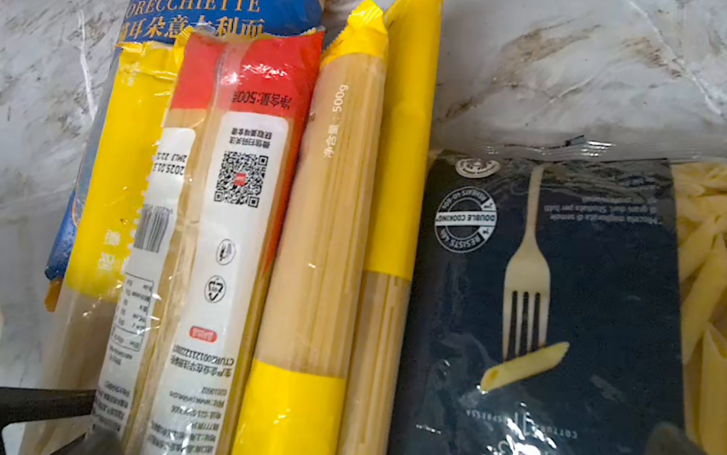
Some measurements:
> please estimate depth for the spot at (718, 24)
10.1 in
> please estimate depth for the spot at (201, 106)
9.8 in
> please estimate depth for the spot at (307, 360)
8.5 in
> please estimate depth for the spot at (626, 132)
10.4 in
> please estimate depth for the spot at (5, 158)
19.5 in
